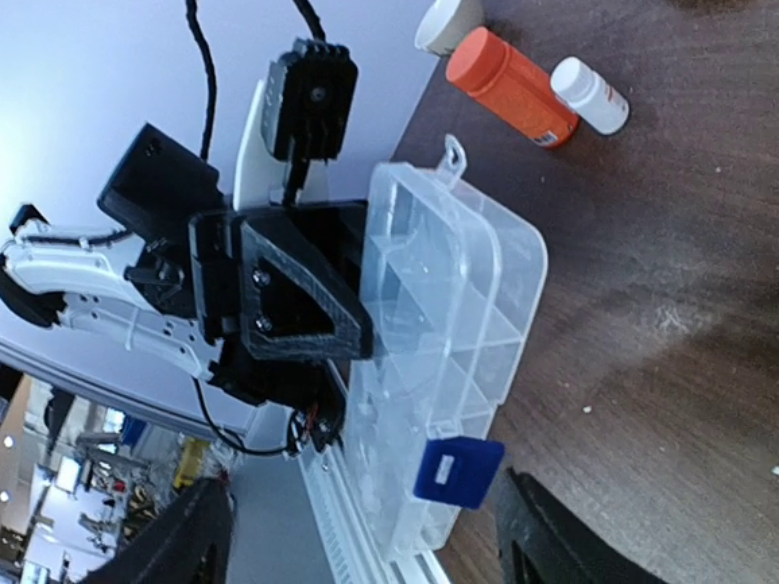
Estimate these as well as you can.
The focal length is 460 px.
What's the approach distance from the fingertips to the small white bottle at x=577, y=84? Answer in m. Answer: 0.233m forward.
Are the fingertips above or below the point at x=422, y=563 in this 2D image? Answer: The fingertips appear above the point at x=422, y=563 in the 2D image.
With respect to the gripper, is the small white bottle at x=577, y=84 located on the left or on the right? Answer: From what I can see, right.
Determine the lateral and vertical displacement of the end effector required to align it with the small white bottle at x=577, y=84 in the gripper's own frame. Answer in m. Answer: You'd move 0.149m right and 0.086m up.
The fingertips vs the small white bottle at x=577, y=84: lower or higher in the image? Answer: In the image, the fingertips appear lower than the small white bottle at x=577, y=84.
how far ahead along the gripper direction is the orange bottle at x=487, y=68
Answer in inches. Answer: Estimated 10.6in.
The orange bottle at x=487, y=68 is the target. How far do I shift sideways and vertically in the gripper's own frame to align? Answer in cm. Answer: It's 9.3cm right and 9.1cm up in the gripper's frame.
